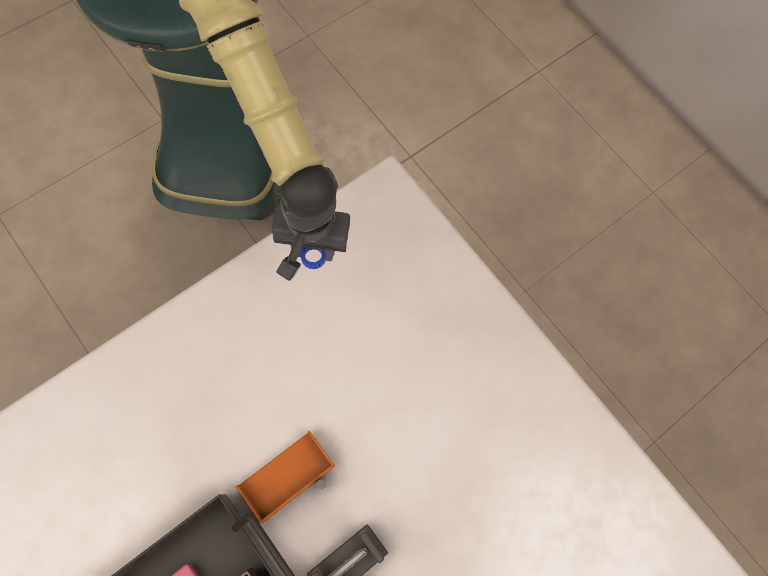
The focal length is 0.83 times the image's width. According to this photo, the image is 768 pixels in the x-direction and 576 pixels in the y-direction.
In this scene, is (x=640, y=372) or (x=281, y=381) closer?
(x=281, y=381)

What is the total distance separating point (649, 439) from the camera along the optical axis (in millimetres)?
1945

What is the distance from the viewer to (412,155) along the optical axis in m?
2.186

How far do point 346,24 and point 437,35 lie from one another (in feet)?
1.101

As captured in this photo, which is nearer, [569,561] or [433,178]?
[569,561]

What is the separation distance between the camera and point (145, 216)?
2053mm

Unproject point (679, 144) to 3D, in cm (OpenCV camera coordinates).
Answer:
(105.2, -51.1, 227.2)

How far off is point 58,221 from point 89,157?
0.240m

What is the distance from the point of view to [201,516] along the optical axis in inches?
43.04

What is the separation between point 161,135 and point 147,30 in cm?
70.5

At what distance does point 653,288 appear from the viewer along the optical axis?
6.880 feet

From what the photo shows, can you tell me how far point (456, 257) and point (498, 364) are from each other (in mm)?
227

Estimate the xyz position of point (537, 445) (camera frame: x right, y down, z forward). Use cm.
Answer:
(28.2, 29.0, 117.4)

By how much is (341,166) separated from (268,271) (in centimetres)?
99.3

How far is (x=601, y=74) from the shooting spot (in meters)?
2.340

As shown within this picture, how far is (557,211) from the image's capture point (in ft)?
7.082

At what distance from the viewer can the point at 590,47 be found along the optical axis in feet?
7.788

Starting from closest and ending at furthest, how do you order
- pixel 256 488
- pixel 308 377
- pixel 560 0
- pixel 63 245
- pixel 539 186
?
pixel 256 488, pixel 308 377, pixel 63 245, pixel 539 186, pixel 560 0

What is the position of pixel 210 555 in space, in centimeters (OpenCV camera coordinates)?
(-29.2, 45.1, 107.6)

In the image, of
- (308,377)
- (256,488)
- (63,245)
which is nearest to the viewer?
(256,488)

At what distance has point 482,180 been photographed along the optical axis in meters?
2.175

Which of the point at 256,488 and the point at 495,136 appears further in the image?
the point at 495,136

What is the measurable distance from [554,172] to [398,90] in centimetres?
61.8
